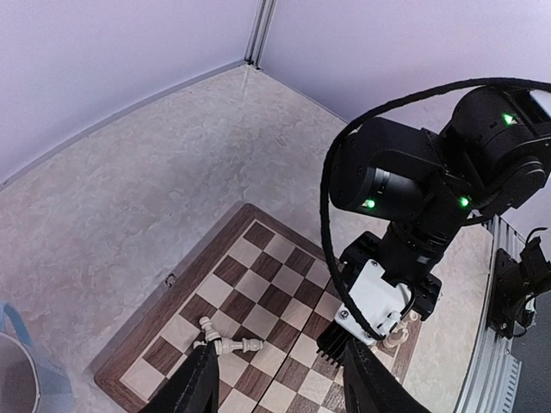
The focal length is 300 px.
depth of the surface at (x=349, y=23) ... 57 centimetres.
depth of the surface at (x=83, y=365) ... 25 centimetres.
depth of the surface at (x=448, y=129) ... 20 centimetres.
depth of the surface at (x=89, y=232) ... 34 centimetres.
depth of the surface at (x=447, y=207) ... 20 centimetres.
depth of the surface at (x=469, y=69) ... 48 centimetres.
